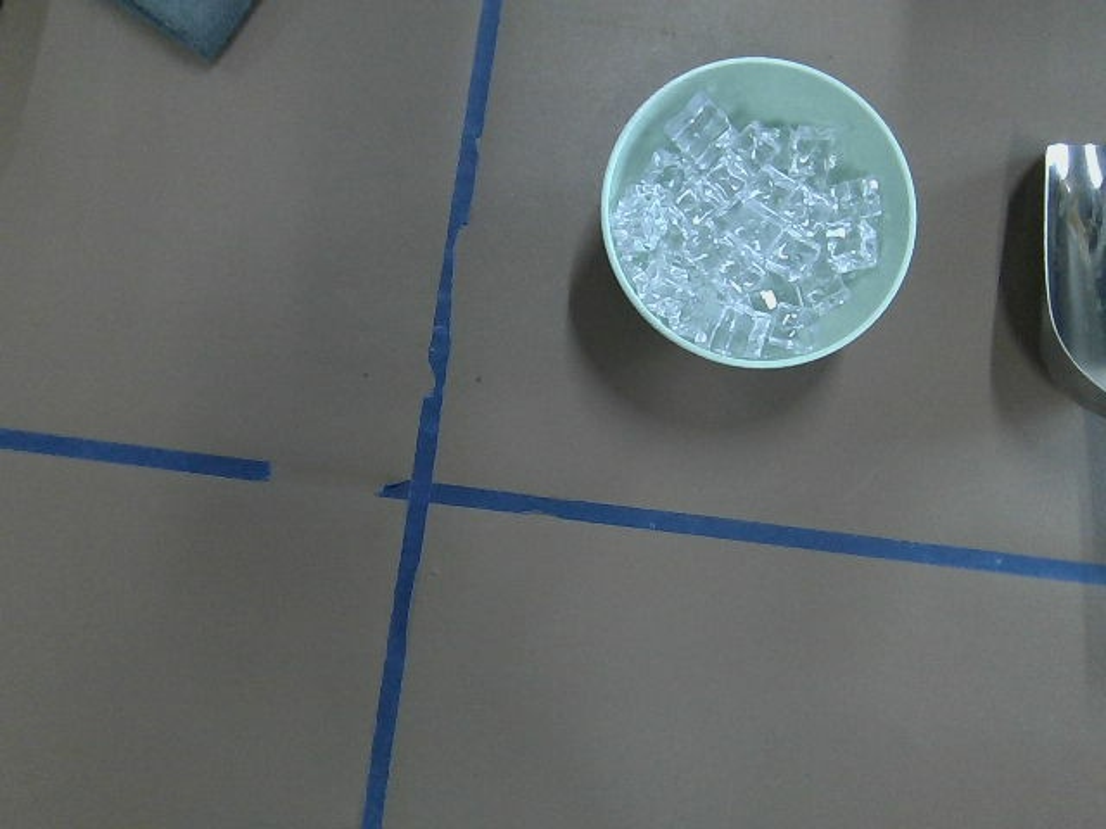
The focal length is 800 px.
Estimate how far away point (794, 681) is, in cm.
38.2
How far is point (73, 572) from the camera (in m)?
0.376
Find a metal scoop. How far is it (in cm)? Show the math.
Pixel: (1082, 277)
Edges: (1072, 144), (1072, 396)
Span in pixels = 396 − 144 = 252 px
True span ≈ 12.6 cm
Depth = focal length × true span / span in pixels = 800 × 12.6 / 252 = 40.0 cm
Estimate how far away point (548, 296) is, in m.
0.392
